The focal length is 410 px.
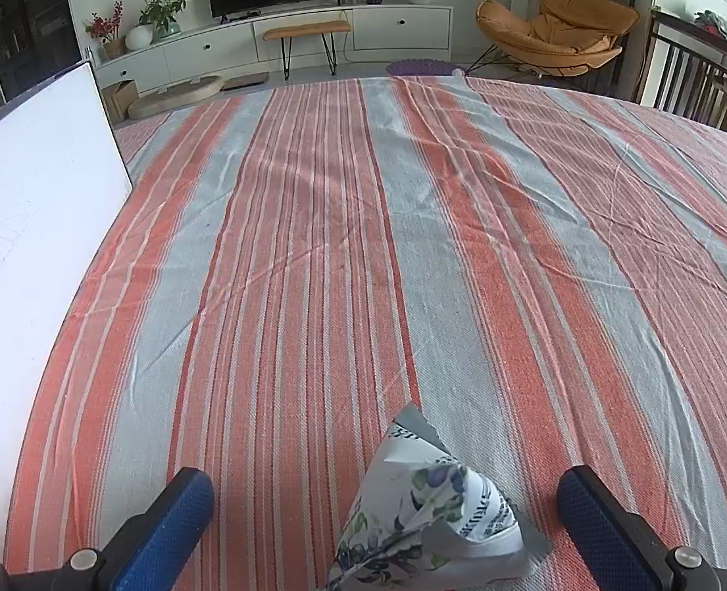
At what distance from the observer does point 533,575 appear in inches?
3.22

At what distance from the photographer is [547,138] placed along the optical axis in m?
0.263

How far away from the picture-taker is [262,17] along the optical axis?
193.0cm

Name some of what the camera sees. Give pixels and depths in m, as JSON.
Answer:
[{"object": "small pyramid-shaped packet", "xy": [428, 528], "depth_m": 0.067}]

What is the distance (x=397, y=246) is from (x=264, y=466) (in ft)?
0.346

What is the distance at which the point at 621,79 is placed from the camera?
1720mm

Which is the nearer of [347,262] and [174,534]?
[174,534]

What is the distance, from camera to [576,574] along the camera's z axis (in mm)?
80

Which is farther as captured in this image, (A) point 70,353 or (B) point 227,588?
(A) point 70,353

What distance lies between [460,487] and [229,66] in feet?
8.588

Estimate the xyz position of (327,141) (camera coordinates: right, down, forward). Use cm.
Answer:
(-2.4, -10.2, 25.5)

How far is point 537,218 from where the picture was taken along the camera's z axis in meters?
0.190

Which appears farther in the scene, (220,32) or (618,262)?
(220,32)

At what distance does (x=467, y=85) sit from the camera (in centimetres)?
34.6

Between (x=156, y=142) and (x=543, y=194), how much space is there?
0.970ft

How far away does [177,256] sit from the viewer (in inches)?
7.08

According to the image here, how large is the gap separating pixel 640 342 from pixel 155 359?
0.189m

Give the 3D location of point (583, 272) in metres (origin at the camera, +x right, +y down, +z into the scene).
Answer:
(0.097, -0.013, 0.162)
